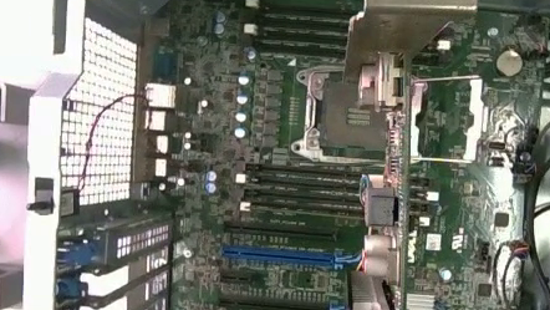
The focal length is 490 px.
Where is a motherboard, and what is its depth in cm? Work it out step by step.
Position in the image: (270, 155)
Edge pixels: (154, 192), (522, 192)
Span in the image = 522 - 154 = 368 px
True span ≈ 29.1 cm
Depth = focal length * true span / span in the image = 490 * 29.1 / 368 = 38.7 cm
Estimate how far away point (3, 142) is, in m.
0.410
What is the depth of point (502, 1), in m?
0.364
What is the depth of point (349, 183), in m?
0.390
